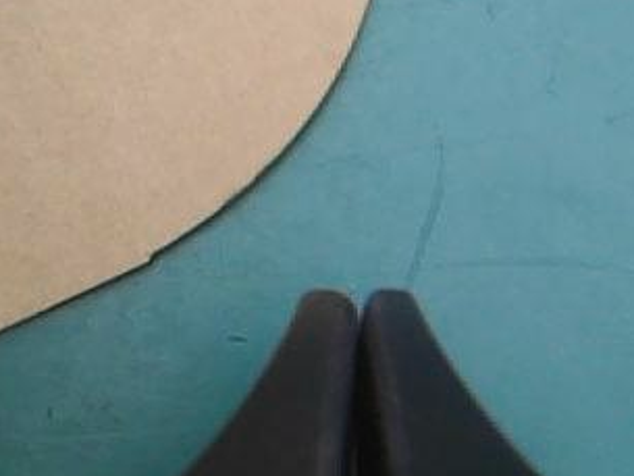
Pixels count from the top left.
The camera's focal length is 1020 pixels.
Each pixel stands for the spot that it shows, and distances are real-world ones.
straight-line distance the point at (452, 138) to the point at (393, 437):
15.0 cm
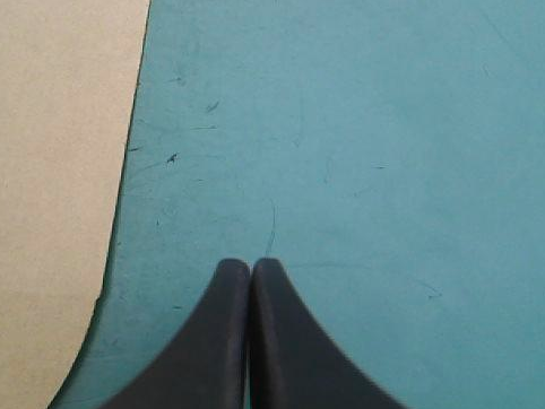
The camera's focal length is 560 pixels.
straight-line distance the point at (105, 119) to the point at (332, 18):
13.0 cm
